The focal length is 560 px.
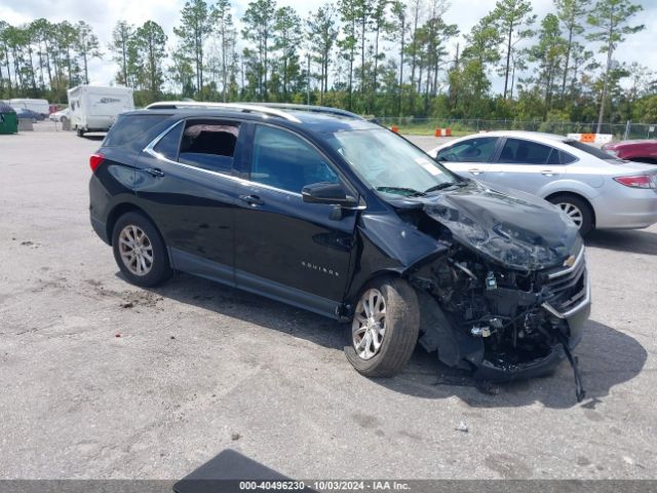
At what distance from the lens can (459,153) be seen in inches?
354

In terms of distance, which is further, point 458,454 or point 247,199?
point 247,199

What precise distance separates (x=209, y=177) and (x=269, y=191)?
716 mm

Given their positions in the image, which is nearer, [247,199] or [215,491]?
[215,491]

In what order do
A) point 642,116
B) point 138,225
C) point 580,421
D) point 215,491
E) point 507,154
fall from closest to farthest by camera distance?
point 215,491 → point 580,421 → point 138,225 → point 507,154 → point 642,116

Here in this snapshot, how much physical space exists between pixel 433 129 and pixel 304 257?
2072 inches

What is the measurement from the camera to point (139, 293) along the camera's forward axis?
5723 millimetres

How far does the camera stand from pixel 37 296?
18.5 ft

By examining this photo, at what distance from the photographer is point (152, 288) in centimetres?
580

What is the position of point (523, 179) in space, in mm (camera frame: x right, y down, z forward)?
(2895, -1001, 8320)

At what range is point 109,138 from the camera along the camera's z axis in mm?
5992

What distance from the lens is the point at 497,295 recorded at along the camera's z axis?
3.72 m

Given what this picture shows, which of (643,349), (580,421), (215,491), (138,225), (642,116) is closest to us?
(215,491)

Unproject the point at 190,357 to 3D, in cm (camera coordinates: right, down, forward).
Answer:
(-108, 87, 436)

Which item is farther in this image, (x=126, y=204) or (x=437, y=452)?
(x=126, y=204)

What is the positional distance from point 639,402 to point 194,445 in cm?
299

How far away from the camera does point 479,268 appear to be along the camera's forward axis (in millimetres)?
3797

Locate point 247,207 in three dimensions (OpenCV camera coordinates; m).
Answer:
(-0.69, -0.33, 4.76)

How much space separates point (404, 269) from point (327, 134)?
1.46 meters

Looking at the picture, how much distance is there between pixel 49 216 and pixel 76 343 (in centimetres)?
557

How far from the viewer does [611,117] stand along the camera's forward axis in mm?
61375

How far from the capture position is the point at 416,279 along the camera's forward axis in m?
3.94

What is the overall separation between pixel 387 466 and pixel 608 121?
2670 inches
